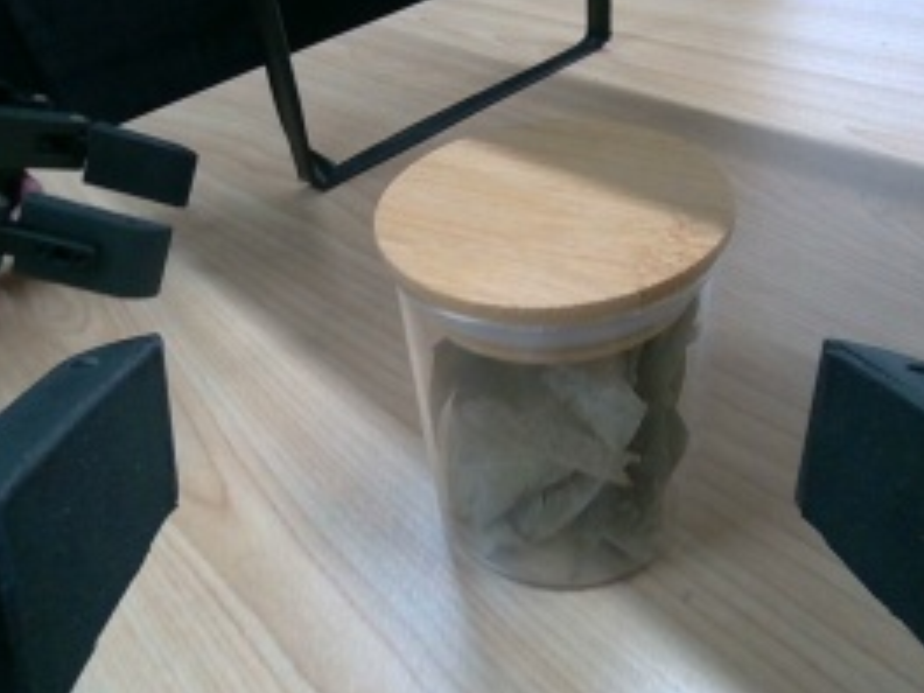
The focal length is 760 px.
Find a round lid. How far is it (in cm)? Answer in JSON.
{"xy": [551, 222], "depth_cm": 13.8}
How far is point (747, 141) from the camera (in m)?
0.318
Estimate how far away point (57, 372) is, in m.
0.085
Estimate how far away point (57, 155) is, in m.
0.276
